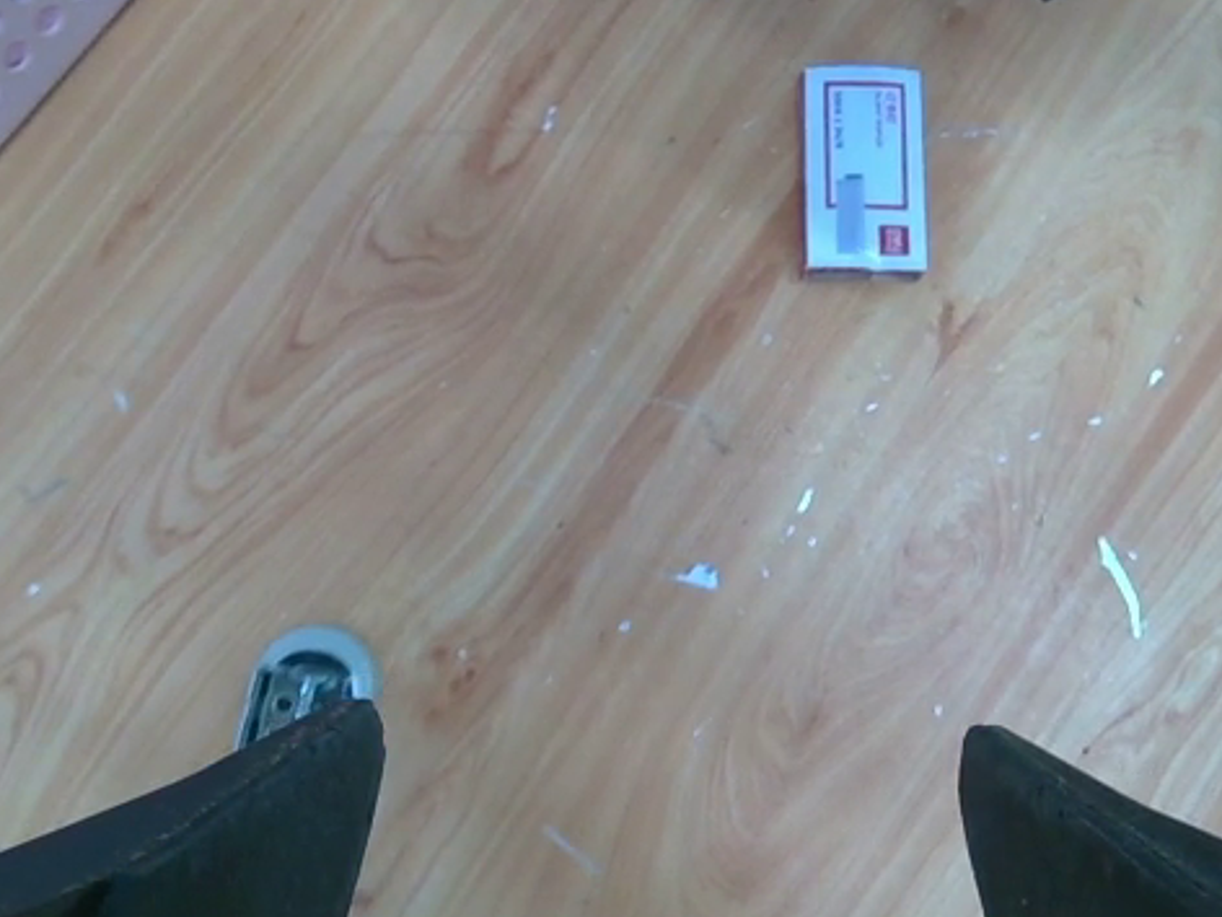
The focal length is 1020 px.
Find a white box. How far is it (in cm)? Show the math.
Pixel: (863, 107)
Opposite edges: (864, 65), (868, 275)
Span in pixels = √((868 - 864)² + (275 - 65)²) = 210 px
True span ≈ 7.0 cm
Depth = focal length × true span / span in pixels = 1020 × 7.0 / 210 = 34.0 cm
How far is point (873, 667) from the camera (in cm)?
32.2
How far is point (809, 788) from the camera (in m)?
0.317
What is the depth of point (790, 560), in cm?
32.4
